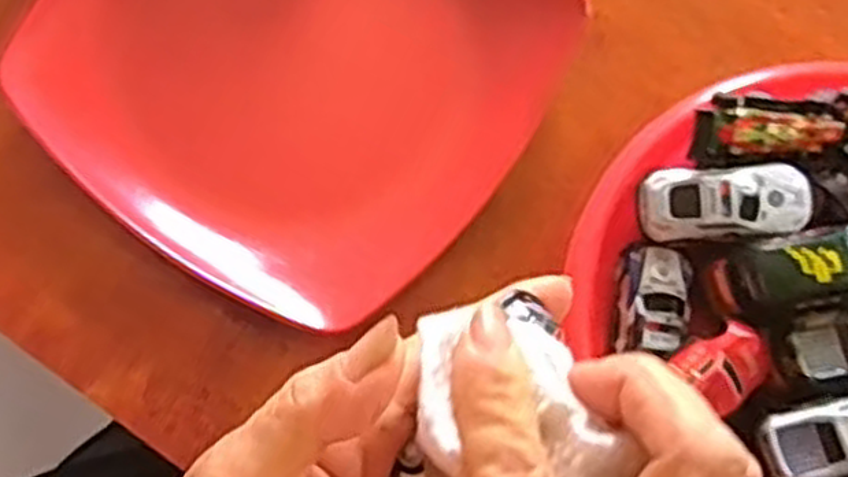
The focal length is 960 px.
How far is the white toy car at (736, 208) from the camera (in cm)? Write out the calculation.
Endpoints: (636, 207), (813, 197)
True span ~ 7.0 cm
Span in pixels = sqrt((813 - 636)**2 + (207 - 197)**2) = 177 px
Distance from the camera = focal length * true span / span in pixels = 960 * 7.0 / 177 = 38.0 cm
